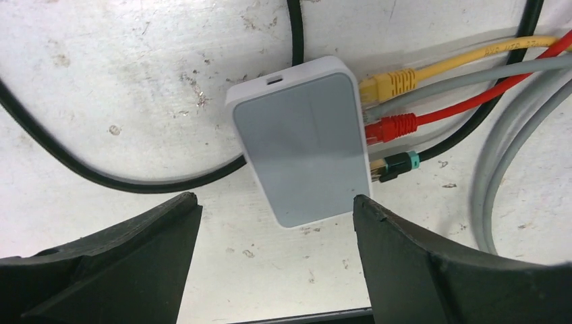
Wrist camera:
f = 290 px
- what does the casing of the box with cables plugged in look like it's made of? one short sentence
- The casing looks like it's made of plastic.
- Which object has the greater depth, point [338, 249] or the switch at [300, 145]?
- Point [338, 249]
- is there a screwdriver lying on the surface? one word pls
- No
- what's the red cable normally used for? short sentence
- It's normally used to connect devices to a wired network.
